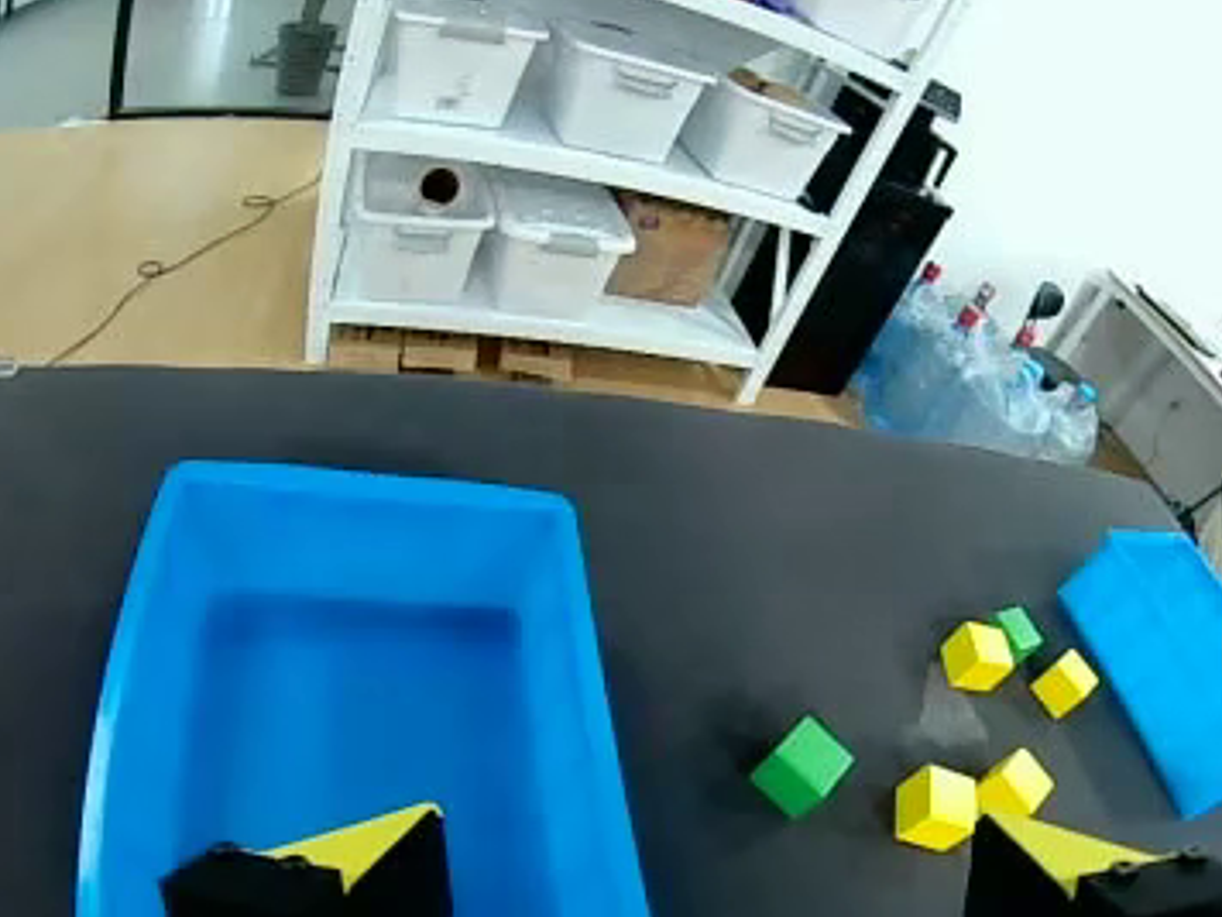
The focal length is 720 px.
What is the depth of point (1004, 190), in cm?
201.1
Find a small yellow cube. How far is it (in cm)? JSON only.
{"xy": [1065, 685], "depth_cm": 42.8}
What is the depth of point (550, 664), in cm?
27.4
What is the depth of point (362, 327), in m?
1.444
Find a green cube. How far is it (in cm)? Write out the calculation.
Location: (804, 764)
Edges: (771, 799), (832, 738)
Size in the image = sqrt((832 - 771)^2 + (799 - 738)^2) = 86 px
Actual size ≈ 3.9 cm
Depth = focal length * actual size / size in the image = 720 * 3.9 / 86 = 32.7 cm
